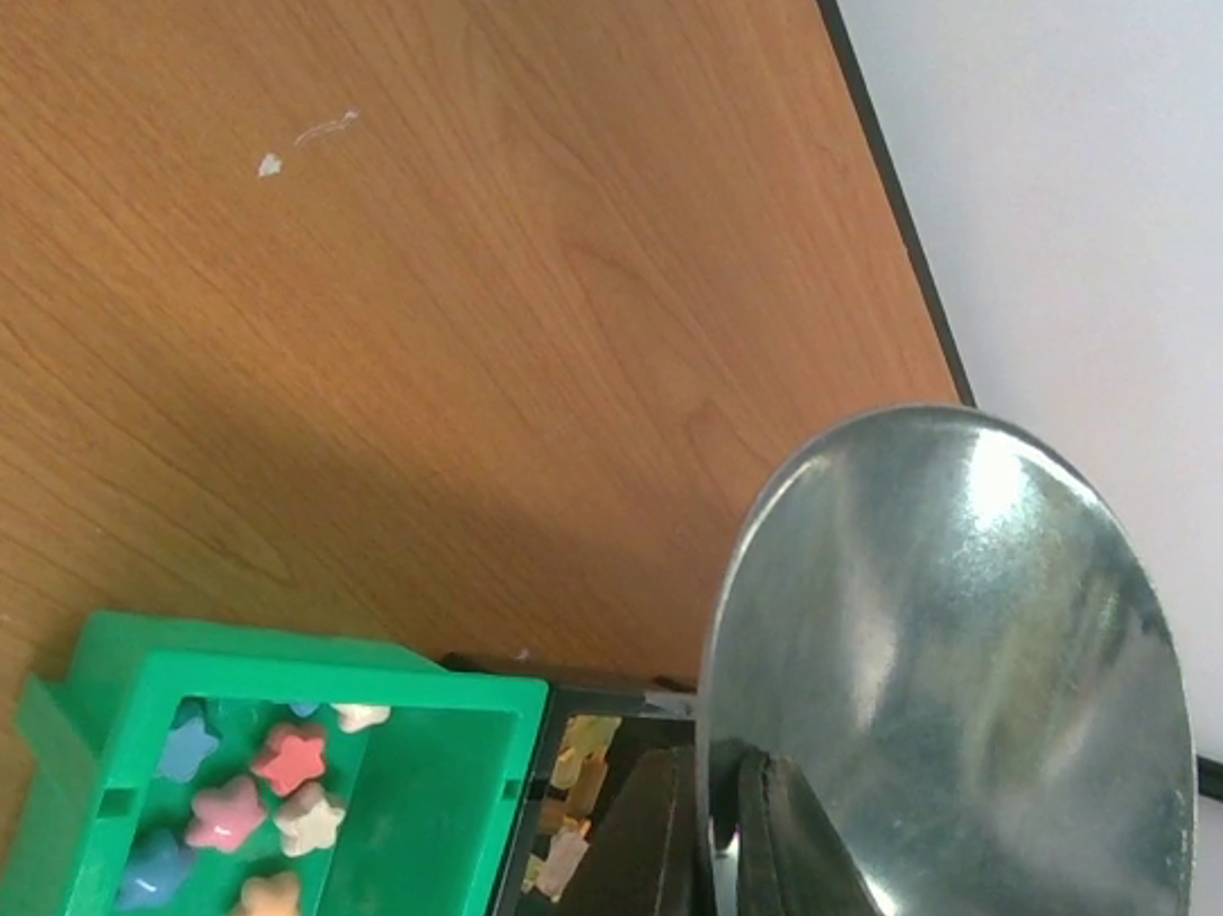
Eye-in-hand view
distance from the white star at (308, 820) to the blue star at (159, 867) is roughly four centimetres
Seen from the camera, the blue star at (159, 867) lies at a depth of twenty-six centimetres.
